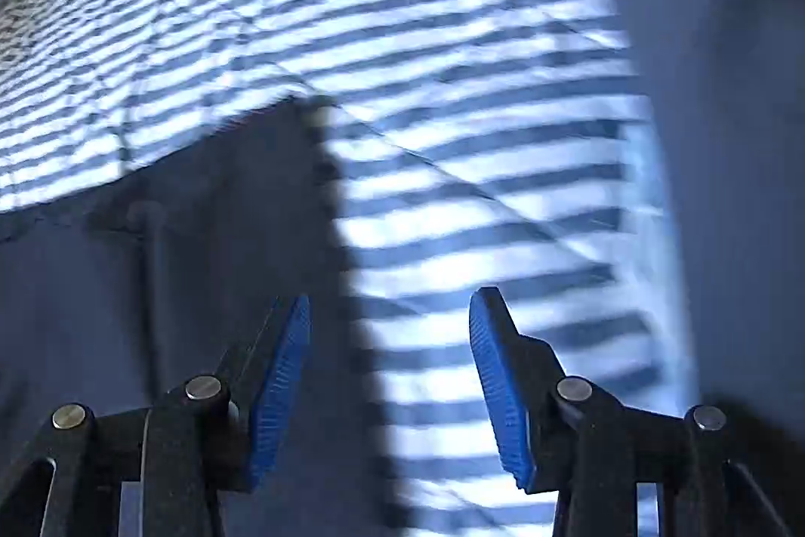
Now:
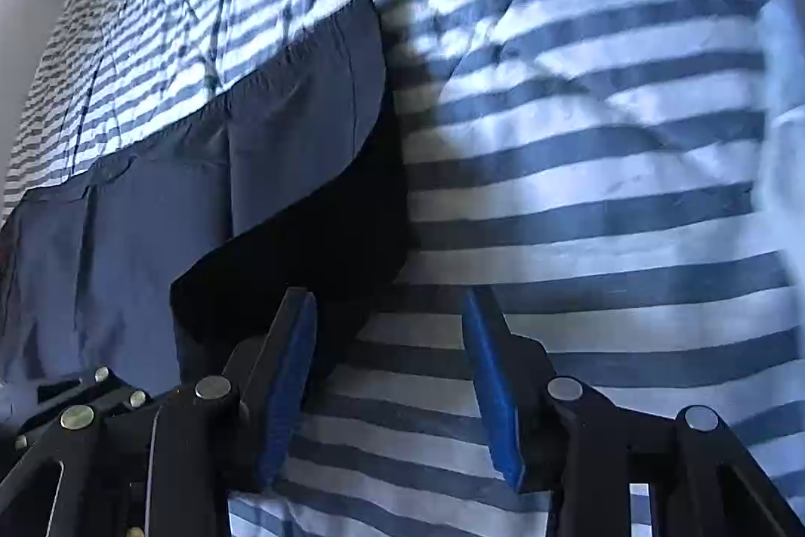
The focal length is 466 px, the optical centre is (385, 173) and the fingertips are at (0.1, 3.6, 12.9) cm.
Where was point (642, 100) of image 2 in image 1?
[528, 201]
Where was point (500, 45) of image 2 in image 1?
[413, 153]
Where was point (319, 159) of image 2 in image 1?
[246, 242]
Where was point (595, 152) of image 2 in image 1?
[490, 241]
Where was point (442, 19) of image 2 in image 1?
[361, 126]
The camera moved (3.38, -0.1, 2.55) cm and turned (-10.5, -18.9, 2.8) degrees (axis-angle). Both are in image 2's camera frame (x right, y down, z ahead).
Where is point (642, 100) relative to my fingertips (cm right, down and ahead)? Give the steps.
In image 1: (528, 201)
Lens distortion: too large to triangulate
Depth by eye ≈ 12.2 cm
Right of the camera ≈ 7.6 cm
Down from the camera ≈ -2.2 cm
Offset = (right, down, depth) - fingertips = (7.6, -2.2, 12.2) - (0.1, 3.6, 12.9) = (7.5, -5.8, -0.7) cm
Is that point where the fingertips would close? no
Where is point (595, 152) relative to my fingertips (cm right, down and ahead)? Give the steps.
In image 1: (490, 241)
Lens distortion: too large to triangulate
Depth by eye ≈ 12.7 cm
Right of the camera ≈ 6.2 cm
Down from the camera ≈ -0.6 cm
Offset = (right, down, depth) - fingertips = (6.2, -0.6, 12.7) - (0.1, 3.6, 12.9) = (6.1, -4.2, -0.2) cm
Is that point where the fingertips would close? no
